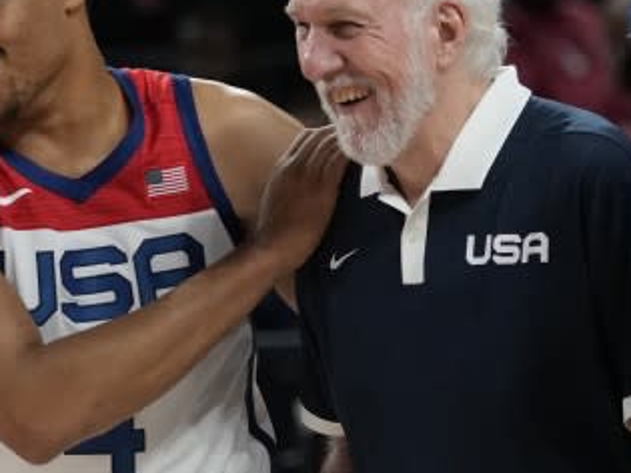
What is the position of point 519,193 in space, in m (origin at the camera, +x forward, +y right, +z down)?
(7.80, 0.28, -0.06)

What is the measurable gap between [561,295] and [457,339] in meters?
0.16

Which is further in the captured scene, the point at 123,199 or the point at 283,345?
the point at 283,345

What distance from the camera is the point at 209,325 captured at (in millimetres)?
7577

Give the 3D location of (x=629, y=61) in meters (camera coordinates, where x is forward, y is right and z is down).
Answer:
(15.78, 0.88, -0.49)

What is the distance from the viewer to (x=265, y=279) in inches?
303

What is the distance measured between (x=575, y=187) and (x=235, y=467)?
0.65m

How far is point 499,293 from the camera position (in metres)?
7.72

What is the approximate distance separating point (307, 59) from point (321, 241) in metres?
0.43

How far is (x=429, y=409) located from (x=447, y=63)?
49cm

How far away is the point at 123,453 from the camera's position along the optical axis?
25.8 ft

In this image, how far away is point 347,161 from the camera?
799cm

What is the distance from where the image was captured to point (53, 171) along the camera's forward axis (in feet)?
26.1

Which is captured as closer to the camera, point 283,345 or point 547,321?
point 547,321

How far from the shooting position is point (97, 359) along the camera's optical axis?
7483 millimetres

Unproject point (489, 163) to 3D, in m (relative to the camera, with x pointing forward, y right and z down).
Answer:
(7.84, 0.24, -0.10)

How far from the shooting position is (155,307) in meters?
7.58

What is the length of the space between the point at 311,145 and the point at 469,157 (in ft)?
0.83

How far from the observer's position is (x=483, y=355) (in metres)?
7.68

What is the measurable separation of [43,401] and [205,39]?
13473mm

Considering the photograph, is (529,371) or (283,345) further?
(283,345)
